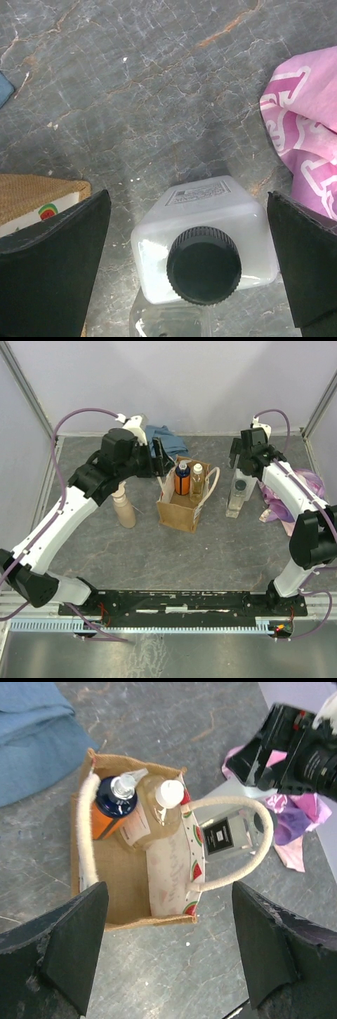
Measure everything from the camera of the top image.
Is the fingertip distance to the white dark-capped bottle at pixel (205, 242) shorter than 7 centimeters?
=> yes
